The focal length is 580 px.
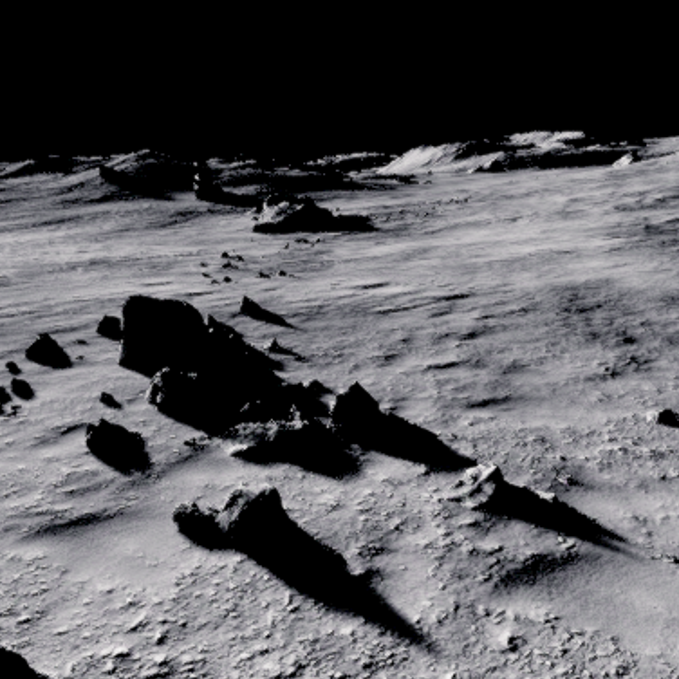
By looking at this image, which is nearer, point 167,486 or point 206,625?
point 206,625

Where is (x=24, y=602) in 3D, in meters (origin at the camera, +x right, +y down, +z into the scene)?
(-2.42, 2.01, 3.98)

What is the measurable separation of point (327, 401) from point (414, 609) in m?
4.83

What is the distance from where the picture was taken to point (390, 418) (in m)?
8.01

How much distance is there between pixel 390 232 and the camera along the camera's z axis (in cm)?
3729

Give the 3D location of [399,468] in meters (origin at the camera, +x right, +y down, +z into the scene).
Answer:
(0.65, 1.45, 6.40)

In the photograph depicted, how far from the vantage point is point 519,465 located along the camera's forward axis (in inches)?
256

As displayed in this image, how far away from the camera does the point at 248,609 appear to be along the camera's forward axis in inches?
157

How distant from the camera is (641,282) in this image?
1728cm

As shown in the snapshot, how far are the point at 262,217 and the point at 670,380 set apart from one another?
38612mm

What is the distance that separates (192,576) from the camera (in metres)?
4.35

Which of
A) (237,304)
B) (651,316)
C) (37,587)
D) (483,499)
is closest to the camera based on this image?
(37,587)

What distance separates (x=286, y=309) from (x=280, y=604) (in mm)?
12028

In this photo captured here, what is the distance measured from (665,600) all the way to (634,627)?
1.50 feet

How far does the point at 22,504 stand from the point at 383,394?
17.5 feet

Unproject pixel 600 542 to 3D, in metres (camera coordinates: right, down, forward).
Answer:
(2.18, 1.74, 4.99)

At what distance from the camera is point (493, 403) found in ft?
28.1

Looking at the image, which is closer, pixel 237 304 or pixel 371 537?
pixel 371 537

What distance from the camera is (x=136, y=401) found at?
8.81m

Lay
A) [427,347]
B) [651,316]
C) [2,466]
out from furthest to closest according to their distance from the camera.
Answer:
[651,316] → [427,347] → [2,466]

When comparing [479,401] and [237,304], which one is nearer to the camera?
[479,401]

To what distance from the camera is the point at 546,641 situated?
12.4ft

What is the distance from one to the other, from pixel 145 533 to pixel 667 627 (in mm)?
4123
